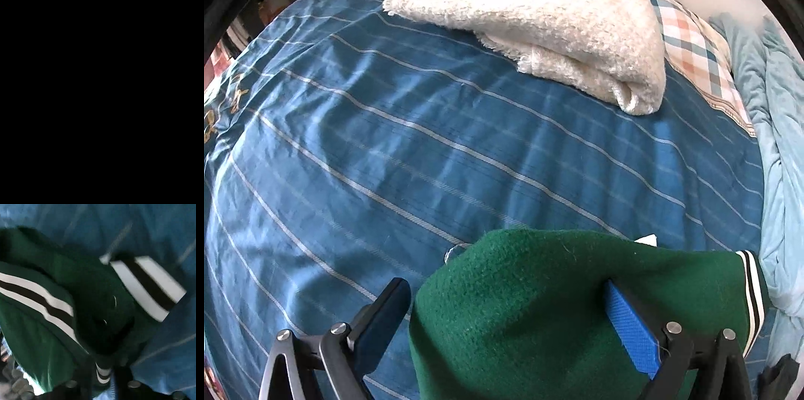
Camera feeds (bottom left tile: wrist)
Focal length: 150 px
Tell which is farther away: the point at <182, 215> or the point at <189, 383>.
the point at <189, 383>
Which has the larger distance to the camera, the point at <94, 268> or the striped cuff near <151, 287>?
the point at <94, 268>
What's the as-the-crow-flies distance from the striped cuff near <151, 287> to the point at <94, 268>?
around 0.054 meters
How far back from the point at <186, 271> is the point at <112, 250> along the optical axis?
around 0.036 meters
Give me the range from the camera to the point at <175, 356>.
around 0.135 meters
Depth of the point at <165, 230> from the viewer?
around 0.103 meters
